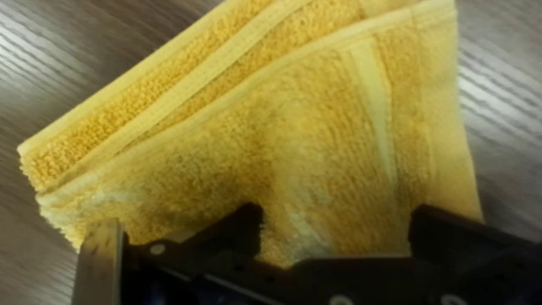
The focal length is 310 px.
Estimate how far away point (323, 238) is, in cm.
14.0
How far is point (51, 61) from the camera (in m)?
0.139
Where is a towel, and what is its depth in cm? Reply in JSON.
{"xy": [296, 140], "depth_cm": 13.1}
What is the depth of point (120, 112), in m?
0.134
